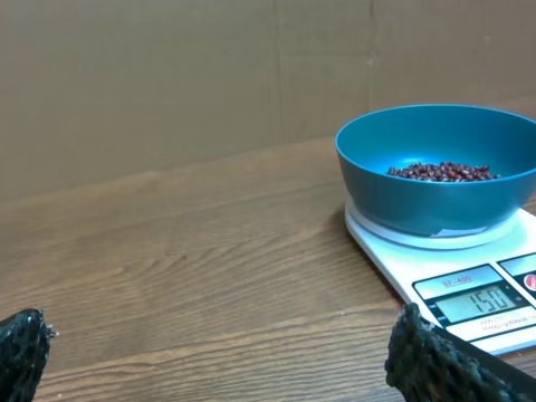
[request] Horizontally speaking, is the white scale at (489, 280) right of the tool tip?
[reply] Yes
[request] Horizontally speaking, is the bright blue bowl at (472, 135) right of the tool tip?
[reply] Yes
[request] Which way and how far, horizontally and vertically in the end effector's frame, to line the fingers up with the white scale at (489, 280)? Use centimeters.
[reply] In the gripper's frame, pointing the fingers straight at the white scale at (489, 280) calls for a shift of 20.4 centimeters to the right and 10.4 centimeters down.
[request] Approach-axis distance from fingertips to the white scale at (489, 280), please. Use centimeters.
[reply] That'd be 15.1 centimeters.
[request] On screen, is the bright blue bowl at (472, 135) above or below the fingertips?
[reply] In the shot, the bright blue bowl at (472, 135) is above the fingertips.
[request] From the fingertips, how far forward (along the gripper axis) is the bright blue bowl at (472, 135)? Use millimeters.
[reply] Looks like 281 millimeters.
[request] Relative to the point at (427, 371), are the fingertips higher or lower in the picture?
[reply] In the picture, the fingertips appear higher than the point at (427, 371).
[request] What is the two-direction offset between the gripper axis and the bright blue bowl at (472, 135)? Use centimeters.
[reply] It's 24.7 centimeters to the right and 2.6 centimeters down.
